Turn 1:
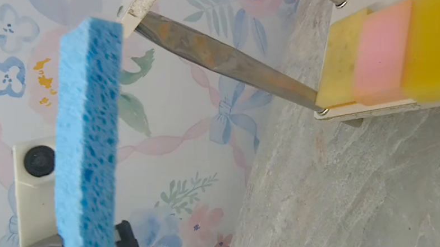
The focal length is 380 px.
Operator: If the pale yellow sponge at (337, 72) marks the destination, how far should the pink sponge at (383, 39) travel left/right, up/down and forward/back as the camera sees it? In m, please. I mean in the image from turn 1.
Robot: 0.038 to the left, 0.027 down and 0.064 forward
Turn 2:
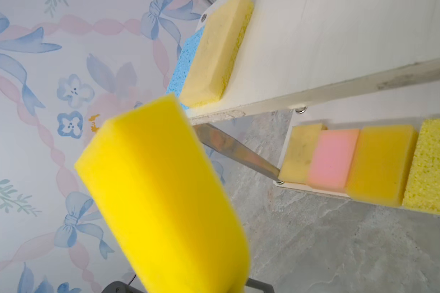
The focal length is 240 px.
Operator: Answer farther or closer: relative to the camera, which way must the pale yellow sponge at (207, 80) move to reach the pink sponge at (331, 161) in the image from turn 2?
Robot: farther
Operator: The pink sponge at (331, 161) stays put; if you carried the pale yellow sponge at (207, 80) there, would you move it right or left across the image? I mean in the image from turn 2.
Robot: right
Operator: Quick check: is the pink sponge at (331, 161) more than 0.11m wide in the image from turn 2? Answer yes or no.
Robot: No
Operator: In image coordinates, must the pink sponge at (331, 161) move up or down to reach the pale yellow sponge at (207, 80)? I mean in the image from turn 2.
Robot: up
